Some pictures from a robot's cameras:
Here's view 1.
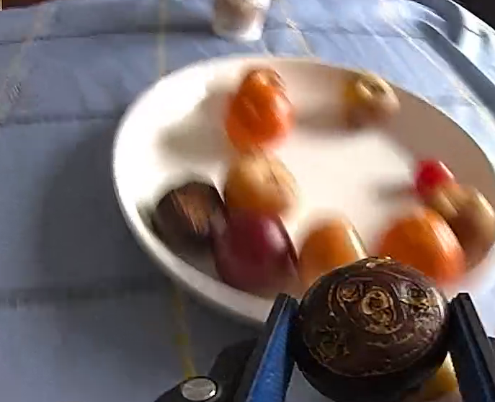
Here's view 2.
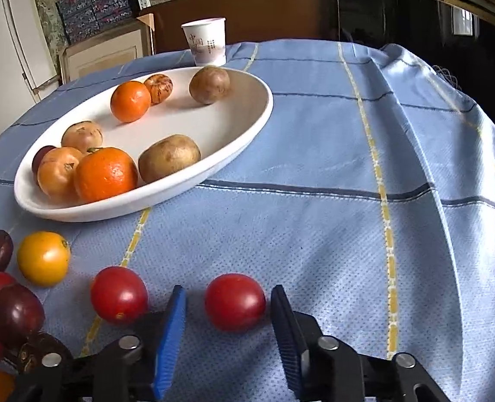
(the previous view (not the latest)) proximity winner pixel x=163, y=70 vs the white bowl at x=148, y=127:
the white bowl at x=148, y=127
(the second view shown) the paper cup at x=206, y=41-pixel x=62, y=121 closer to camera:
pixel x=62, y=121
